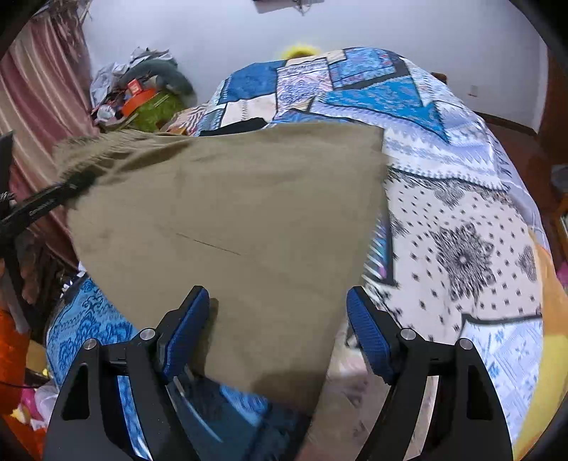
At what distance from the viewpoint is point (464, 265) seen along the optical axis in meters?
0.17

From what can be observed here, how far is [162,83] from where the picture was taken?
1134 mm

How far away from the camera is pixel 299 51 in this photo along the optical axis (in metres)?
1.02

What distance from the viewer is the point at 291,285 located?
13.2 centimetres

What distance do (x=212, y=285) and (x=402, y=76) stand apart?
0.60m

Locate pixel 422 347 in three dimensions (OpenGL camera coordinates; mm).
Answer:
(54, -42, -61)

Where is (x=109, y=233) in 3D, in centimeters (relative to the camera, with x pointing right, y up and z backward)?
(-16.3, 0.1, -16.6)

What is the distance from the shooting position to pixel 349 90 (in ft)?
1.14

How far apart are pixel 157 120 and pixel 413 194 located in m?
1.58

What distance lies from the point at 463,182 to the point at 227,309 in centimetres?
33.5

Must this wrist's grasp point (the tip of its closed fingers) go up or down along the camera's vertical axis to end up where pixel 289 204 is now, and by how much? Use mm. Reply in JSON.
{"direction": "up", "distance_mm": 62}

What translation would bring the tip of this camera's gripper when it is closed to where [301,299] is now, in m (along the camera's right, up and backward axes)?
(0.013, -0.001, 0.004)

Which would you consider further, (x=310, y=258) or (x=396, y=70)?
(x=396, y=70)

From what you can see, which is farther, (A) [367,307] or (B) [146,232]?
(B) [146,232]

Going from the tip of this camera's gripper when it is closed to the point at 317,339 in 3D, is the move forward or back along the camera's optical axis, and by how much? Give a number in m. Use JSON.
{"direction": "back", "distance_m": 0.023}

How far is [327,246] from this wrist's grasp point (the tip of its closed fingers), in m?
0.05

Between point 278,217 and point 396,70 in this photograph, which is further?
point 396,70

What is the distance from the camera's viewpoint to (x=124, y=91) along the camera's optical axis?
109.2cm

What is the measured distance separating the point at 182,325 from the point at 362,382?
0.09 metres

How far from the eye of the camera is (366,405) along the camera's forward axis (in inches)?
3.05

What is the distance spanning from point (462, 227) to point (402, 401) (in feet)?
0.79

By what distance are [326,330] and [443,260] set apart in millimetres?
146

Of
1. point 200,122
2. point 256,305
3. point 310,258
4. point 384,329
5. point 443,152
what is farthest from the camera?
point 200,122

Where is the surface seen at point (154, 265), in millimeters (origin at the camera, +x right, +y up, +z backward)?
(-91, -22, -142)

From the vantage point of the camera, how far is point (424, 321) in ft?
0.37

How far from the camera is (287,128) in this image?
0.25 metres

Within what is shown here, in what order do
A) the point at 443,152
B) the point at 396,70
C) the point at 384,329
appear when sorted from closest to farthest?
1. the point at 384,329
2. the point at 443,152
3. the point at 396,70
